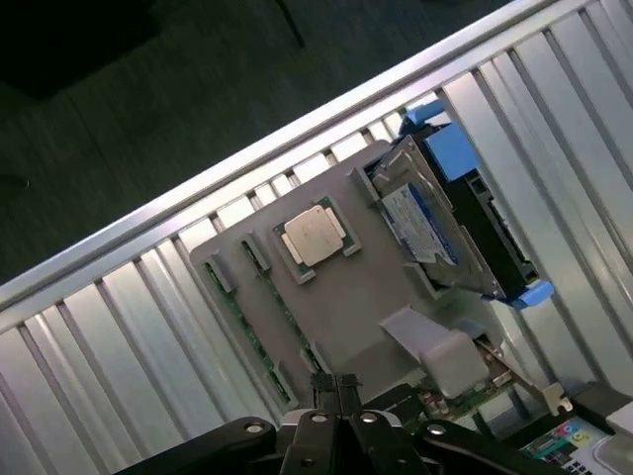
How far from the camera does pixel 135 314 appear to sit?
35.1 cm

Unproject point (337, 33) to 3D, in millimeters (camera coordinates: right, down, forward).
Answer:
(70, -664, 1229)

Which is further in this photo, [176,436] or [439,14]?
[439,14]

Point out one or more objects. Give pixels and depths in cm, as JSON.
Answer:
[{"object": "square silver CPU chip", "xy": [315, 236], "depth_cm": 33.4}, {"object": "ram", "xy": [245, 327], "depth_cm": 32.6}]

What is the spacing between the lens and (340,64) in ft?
4.013

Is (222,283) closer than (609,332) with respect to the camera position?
Yes

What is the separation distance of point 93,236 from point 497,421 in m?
0.409

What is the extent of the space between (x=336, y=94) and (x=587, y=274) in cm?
100.2

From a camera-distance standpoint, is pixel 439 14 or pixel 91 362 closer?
pixel 91 362

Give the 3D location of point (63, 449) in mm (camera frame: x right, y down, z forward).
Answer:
(-226, 187, 346)

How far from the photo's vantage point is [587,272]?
0.366 m

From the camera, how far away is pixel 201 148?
3.922ft

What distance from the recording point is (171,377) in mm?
350

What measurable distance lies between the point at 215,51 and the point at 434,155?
1.215 m

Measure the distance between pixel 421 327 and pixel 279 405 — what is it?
15.2 centimetres

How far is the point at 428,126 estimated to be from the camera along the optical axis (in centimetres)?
20.5

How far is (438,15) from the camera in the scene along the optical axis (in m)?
1.244

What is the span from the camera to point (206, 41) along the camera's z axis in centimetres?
121.4
